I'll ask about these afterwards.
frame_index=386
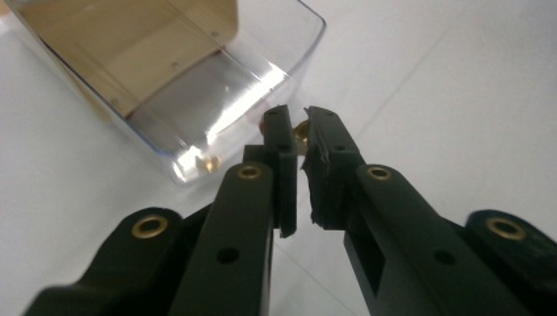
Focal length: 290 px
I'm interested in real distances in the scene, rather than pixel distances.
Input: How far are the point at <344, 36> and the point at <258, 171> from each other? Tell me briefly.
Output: About 23.1 cm apart.
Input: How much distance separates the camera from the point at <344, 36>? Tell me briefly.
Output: Depth: 26.8 cm.
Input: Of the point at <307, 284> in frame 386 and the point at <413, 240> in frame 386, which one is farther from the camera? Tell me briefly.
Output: The more distant is the point at <307, 284> in frame 386.
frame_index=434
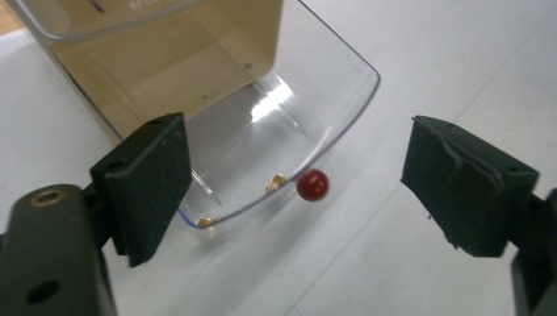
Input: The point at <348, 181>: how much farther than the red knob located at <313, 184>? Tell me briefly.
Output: 5.6 cm more distance.
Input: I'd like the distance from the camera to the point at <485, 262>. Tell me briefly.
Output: Close to 18.3 cm.
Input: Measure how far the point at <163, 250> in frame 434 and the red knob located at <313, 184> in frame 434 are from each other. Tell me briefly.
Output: roughly 9.6 cm
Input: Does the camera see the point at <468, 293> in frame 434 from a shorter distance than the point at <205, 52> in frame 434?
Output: Yes
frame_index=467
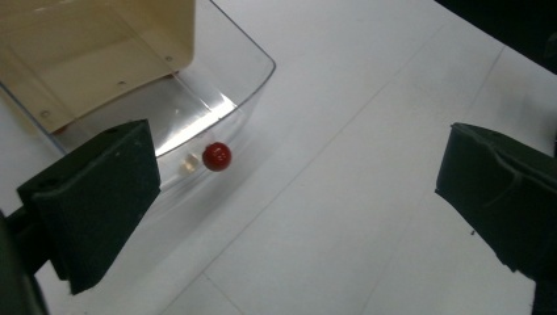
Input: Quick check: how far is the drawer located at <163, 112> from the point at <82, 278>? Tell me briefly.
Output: 17.9 cm or so.
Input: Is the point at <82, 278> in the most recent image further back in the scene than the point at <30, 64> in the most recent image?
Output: No
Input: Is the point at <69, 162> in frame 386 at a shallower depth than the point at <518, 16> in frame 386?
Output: Yes
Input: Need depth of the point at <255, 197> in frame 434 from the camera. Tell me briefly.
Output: The depth is 18.7 cm.
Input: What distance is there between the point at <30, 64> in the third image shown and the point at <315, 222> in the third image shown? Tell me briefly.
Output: My estimate is 22.9 cm.
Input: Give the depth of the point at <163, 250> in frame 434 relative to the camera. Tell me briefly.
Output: Somewhere near 16.6 cm.
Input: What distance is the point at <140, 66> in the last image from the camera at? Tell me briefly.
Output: Estimated at 22.0 cm.
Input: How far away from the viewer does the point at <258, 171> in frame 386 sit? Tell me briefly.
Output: Its depth is about 8.2 cm.
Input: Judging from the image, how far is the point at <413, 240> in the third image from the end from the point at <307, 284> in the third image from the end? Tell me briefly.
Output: It comes to 12.7 cm.
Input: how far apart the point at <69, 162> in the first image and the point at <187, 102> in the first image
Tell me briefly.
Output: It's about 8.9 cm.
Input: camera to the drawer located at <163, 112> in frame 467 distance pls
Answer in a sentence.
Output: The camera is 22.3 cm from the drawer located at <163, 112> in frame 467.
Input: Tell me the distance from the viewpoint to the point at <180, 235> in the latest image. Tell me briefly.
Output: The depth is 18.0 cm.
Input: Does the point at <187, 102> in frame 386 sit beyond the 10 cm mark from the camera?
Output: Yes
